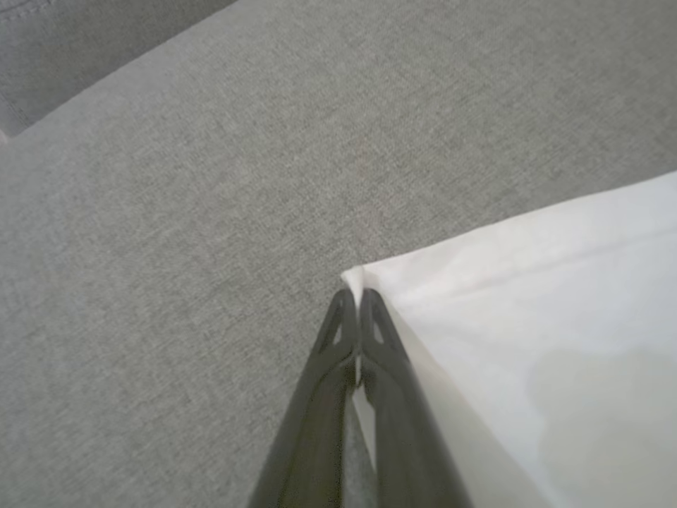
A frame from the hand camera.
Q: What's the camera's distance to the spot at 34,384, in inches? Just the number.
A: 4.1
Q: Which is the more distant of the spot at 675,20 and the spot at 556,298?
A: spot at 675,20
Q: Need to know if the spot at 168,53 is further from the camera than the spot at 543,364. Return a boolean.
A: true
Q: Give me the range from the camera to the spot at 94,252. In inches, please. Just the number.
A: 4.4
Q: Depth of the spot at 300,173 from the viewer, in inches? Just the number.
A: 4.4
Q: Say how far the spot at 300,173 is from the spot at 168,53. In inches, please. Just the number.
A: 3.2
Q: Work out how far the spot at 34,384 is from the spot at 556,298. In inches, please. Just the number.
A: 6.2
